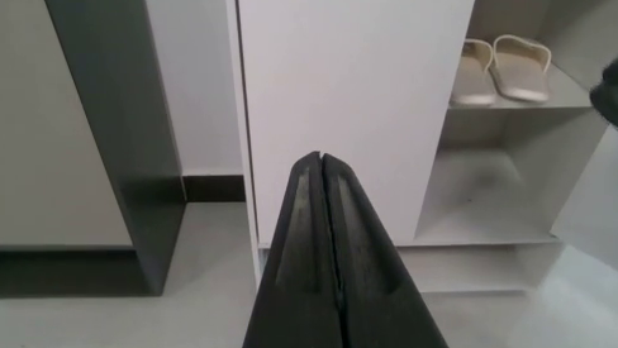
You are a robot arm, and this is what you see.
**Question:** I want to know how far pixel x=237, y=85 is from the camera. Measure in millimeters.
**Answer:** 489 millimeters.

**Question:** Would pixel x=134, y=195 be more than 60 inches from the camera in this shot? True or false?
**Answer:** False.

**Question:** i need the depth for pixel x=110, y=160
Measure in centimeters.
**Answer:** 55.1 centimeters.

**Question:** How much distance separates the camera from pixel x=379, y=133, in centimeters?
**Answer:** 54.3 centimeters.

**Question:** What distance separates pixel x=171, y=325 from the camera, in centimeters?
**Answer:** 70.1 centimeters.

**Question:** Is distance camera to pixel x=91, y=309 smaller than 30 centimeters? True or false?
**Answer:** False.

